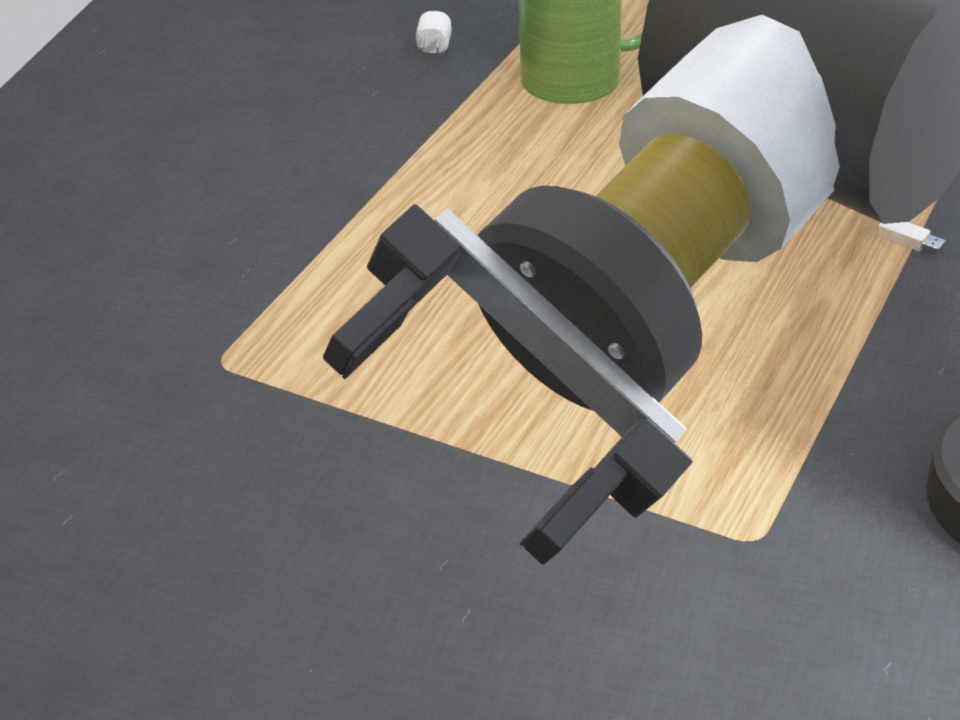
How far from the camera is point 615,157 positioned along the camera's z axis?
3.958 feet

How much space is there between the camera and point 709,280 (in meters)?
1.09

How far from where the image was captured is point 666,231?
47.2 cm

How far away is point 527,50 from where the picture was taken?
1.26m

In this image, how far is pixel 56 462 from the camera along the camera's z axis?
976 millimetres

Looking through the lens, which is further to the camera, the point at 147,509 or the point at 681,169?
the point at 147,509

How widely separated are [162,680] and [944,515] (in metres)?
0.43

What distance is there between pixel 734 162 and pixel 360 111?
0.81 metres

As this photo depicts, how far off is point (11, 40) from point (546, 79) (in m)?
1.84

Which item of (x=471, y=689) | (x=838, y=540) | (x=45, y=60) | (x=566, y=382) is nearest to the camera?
(x=566, y=382)

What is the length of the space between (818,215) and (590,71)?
0.728 feet

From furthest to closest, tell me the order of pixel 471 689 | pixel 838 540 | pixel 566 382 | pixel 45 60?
pixel 45 60
pixel 838 540
pixel 471 689
pixel 566 382

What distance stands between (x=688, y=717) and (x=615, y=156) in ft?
1.68

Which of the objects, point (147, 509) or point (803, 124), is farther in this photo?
point (147, 509)

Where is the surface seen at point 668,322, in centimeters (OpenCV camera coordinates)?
(5.2, -1.0, 45.1)

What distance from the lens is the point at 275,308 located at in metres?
1.08

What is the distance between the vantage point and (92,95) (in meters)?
1.30

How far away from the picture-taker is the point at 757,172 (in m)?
0.48

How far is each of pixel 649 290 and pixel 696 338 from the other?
0.085 ft

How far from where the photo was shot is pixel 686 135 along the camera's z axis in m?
0.49

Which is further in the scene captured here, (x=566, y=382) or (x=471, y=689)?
(x=471, y=689)

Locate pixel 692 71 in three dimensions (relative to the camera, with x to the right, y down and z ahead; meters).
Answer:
(0.065, -0.088, 0.494)

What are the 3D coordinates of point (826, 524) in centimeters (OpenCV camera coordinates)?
(19.6, 9.3, 91.8)
